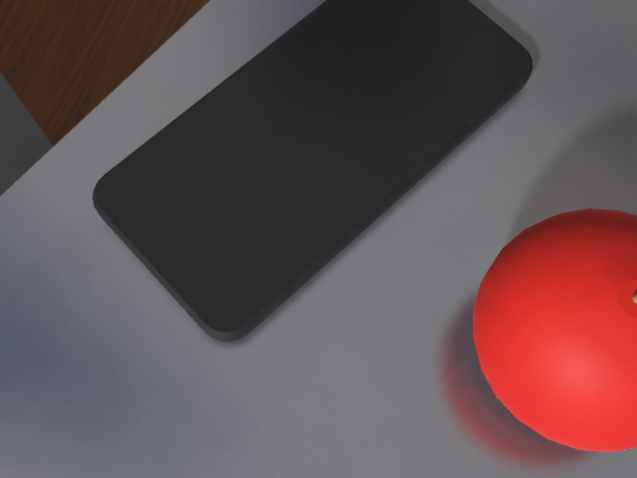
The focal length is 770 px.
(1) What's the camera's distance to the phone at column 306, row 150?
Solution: 10.1 inches.
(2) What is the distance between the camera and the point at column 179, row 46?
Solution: 11.0 inches.
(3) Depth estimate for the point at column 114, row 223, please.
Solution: 9.7 inches.
